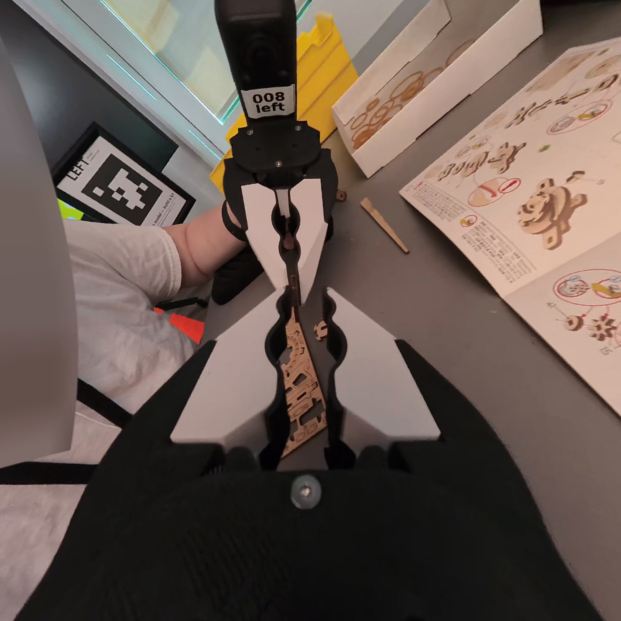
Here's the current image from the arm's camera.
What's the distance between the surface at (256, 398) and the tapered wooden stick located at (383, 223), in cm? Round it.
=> ~21 centimeters
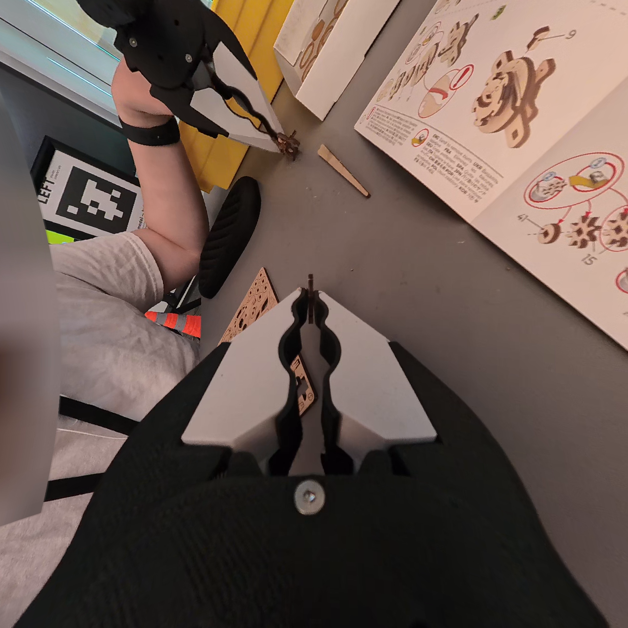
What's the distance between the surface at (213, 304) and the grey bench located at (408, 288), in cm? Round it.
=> ~33 centimeters
